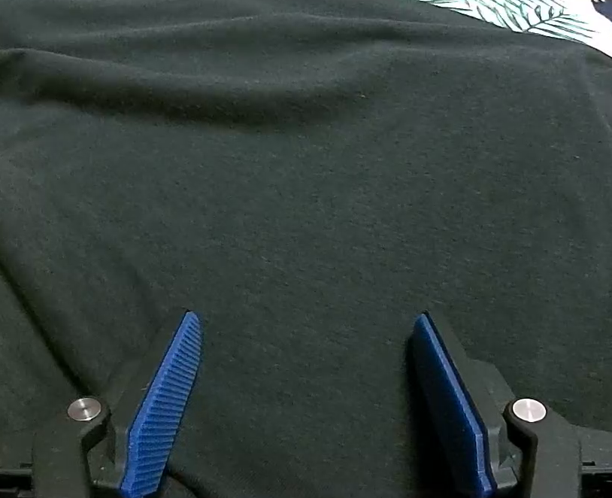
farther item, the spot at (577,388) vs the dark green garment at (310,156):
the dark green garment at (310,156)
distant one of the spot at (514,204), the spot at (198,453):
the spot at (514,204)
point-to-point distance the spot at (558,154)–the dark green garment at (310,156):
0.09 m
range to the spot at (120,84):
0.17 m
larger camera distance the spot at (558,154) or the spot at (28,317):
the spot at (558,154)
